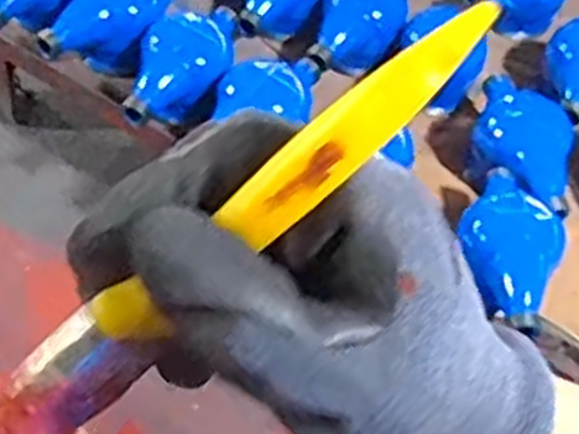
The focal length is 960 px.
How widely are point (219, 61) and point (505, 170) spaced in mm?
283

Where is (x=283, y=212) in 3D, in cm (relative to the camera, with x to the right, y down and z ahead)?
(-0.1, -0.1, 22.2)

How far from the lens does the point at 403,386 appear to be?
0.239 metres

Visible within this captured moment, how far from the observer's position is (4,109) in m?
1.090

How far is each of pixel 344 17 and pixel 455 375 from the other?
2.619ft

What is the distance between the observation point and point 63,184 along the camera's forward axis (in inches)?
40.87

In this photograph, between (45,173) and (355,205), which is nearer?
(355,205)

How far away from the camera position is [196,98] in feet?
2.959

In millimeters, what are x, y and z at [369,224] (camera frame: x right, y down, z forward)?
(19, 2, 232)

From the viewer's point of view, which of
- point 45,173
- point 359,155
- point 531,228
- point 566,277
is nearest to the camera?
point 359,155

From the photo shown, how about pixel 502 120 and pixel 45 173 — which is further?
pixel 45 173

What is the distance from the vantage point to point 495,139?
0.904 meters

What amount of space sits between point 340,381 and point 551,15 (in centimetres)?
94.4

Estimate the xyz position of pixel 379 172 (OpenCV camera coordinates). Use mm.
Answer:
(22, -11, 236)

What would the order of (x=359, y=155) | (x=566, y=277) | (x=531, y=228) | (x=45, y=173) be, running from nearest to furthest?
(x=359, y=155) → (x=531, y=228) → (x=566, y=277) → (x=45, y=173)

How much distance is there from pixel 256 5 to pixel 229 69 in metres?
0.162

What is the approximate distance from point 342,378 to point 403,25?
0.831 metres

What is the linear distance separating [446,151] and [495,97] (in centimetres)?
8.6

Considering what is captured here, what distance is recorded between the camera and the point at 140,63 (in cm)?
94.4

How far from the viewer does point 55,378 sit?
0.241 metres

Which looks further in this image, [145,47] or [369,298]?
[145,47]

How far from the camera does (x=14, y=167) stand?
1062 millimetres

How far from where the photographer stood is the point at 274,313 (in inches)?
8.60
